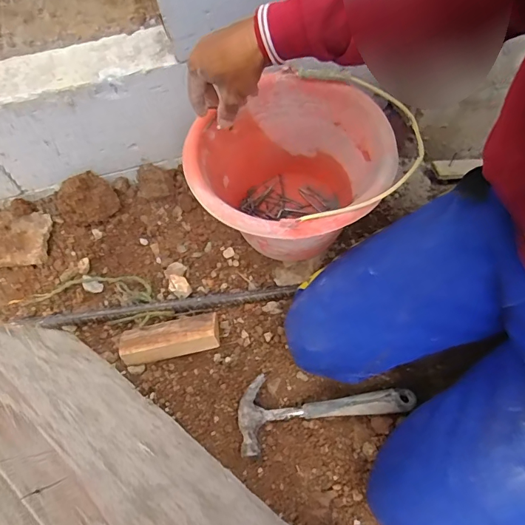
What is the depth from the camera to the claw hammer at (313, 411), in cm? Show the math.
Edge pixels: (240, 447), (416, 396)
Physical size across the line of sight ≈ 26.4 cm
Apparent size = √((416 − 240)² + (447 − 396)²) = 183 px
Focal length ≈ 420 px
Depth = focal length × physical size / apparent size = 420 × 26.4 / 183 = 60.6 cm
